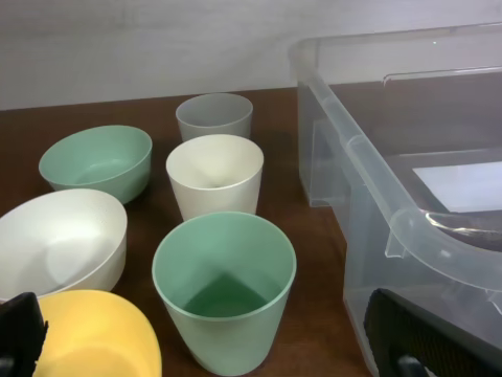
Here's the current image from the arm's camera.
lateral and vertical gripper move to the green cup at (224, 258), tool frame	11 mm to the right / 72 mm down.
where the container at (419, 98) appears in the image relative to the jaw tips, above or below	Above.
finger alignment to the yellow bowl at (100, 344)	74 mm to the left / 126 mm down.
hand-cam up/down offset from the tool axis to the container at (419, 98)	5 mm up.
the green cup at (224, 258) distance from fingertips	138 mm.
